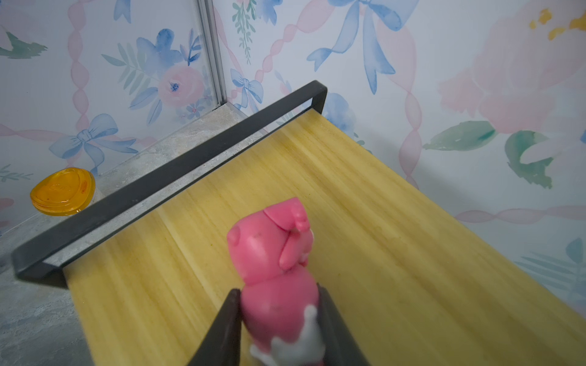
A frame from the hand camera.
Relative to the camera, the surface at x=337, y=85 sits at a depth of 41.5 cm.
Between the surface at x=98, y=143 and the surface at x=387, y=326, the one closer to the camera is the surface at x=387, y=326.
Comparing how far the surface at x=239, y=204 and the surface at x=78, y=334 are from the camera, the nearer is the surface at x=239, y=204.
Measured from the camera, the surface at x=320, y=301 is 8.1 cm away.
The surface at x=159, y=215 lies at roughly 12.7 cm from the camera.
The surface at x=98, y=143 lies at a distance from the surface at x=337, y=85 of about 60.8 cm.
